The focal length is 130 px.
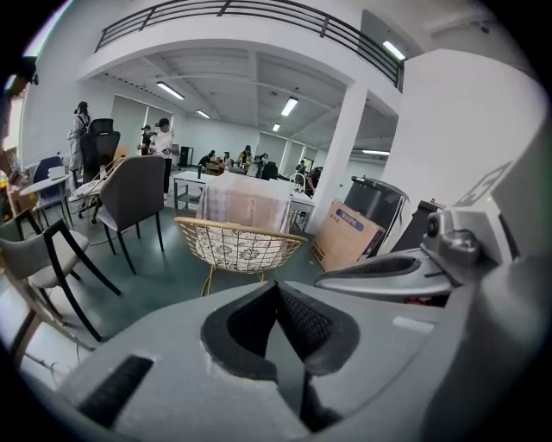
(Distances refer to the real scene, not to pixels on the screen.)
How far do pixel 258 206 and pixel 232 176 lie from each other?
0.51 m

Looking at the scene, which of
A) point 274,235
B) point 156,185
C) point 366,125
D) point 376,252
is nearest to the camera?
point 274,235

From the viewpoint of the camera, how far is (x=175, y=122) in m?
3.93

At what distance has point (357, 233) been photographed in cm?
104.2

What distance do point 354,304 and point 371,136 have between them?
4752 millimetres

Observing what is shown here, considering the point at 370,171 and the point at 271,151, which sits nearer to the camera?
the point at 370,171

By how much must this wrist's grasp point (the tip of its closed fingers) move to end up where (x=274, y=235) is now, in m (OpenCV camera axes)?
(-0.012, -0.012, 0.210)

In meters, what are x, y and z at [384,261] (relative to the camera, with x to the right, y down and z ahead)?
(0.112, 0.044, 0.109)

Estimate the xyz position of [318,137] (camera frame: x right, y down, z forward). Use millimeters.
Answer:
(1762, -3353, 4764)

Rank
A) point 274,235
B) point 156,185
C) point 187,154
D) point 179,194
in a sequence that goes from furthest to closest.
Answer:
point 187,154 → point 179,194 → point 156,185 → point 274,235

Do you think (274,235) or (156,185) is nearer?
(274,235)

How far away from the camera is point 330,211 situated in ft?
4.67

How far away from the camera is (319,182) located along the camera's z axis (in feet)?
6.09

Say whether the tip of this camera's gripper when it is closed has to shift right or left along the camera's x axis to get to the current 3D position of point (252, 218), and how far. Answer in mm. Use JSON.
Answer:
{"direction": "left", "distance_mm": 183}

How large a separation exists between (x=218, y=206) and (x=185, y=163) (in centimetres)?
574.7

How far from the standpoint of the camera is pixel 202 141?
4.84m

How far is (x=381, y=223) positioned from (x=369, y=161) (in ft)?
16.01

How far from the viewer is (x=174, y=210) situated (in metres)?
1.56

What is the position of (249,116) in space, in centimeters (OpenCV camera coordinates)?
(-100.4, -385.8, 416.9)

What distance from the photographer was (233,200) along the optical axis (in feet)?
2.83

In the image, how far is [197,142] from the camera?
4794mm

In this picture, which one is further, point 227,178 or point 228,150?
point 228,150

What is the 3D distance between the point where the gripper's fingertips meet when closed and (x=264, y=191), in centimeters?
94.0

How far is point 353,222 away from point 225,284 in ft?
3.97

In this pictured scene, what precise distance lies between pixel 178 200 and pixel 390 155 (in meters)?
3.25

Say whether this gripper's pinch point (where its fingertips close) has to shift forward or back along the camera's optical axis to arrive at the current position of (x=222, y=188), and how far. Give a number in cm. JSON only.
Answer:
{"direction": "forward", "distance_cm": 71.4}

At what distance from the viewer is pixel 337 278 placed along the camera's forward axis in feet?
0.30
